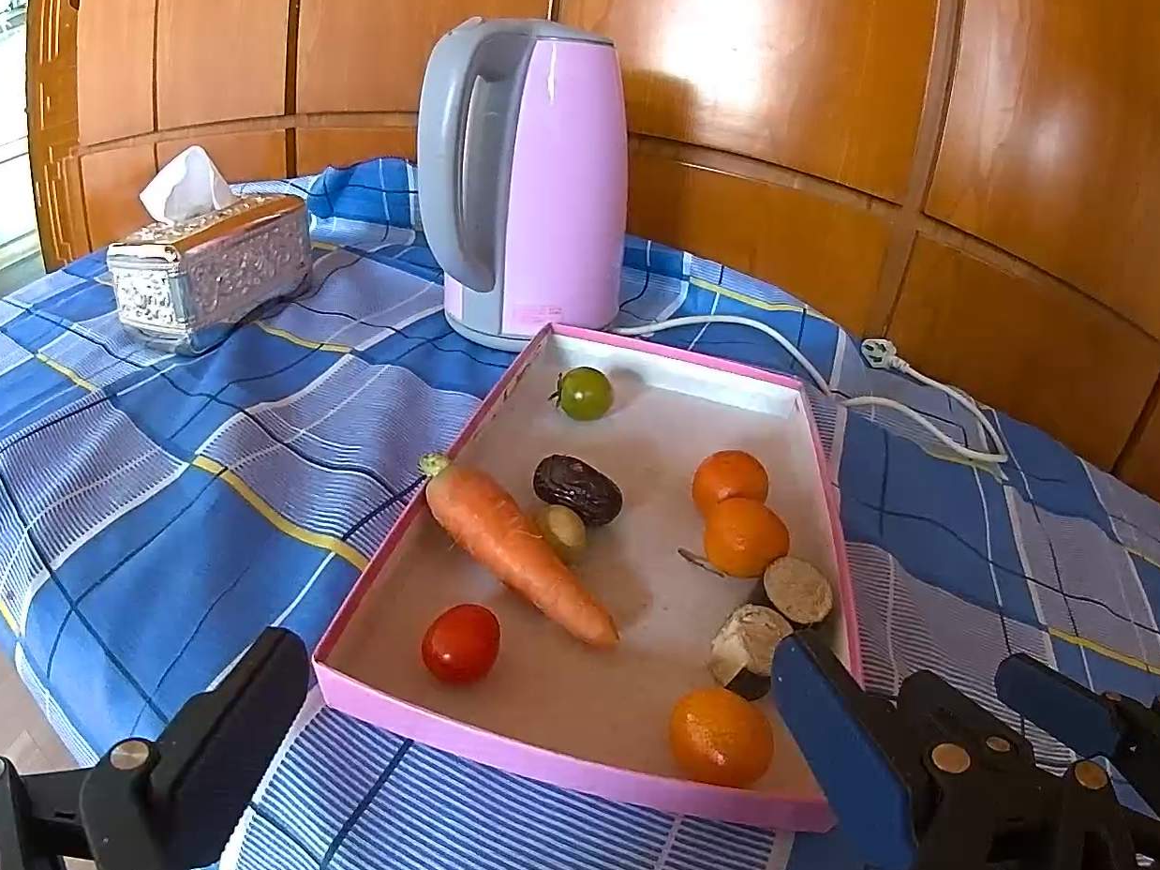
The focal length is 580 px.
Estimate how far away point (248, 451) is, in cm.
28.6
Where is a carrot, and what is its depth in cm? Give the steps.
Location: (473, 507)
Edges: (422, 458), (610, 646)
Apparent span = sqrt((610 - 422)^2 + (646 - 458)^2) = 266 px
Actual span: about 10.8 cm
Distance from the camera = focal length * actual span / apparent span = 580 * 10.8 / 266 = 23.5 cm
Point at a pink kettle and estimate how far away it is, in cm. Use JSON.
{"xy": [520, 105], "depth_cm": 31.1}
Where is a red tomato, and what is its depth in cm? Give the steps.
Location: (462, 642)
Edges: (422, 643), (498, 643)
Apparent span = 498 - 422 = 76 px
Actual span: about 2.6 cm
Distance from the camera = focal length * actual span / apparent span = 580 * 2.6 / 76 = 19.8 cm
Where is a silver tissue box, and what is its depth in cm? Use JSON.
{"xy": [186, 278], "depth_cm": 35.9}
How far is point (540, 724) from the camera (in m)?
0.18
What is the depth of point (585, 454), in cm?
31.6
